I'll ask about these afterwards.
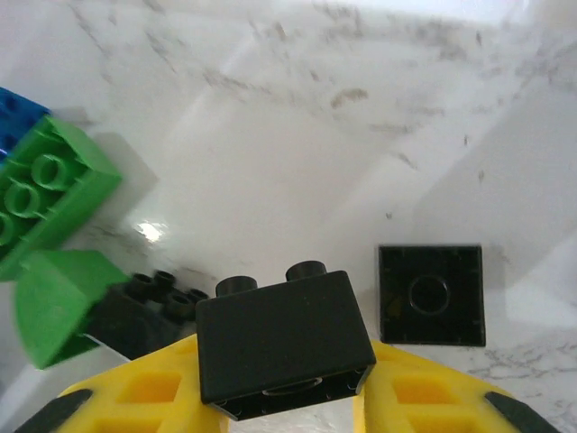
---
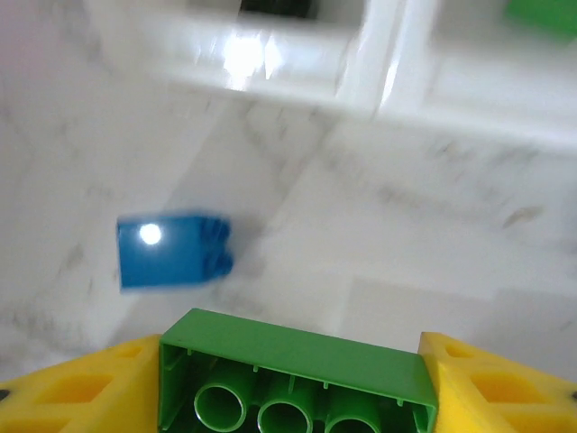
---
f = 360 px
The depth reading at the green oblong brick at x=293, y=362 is three inches.
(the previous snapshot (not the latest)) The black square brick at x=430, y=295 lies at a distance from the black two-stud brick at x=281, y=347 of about three inches.
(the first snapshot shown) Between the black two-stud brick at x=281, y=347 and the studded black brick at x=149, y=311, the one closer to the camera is the black two-stud brick.
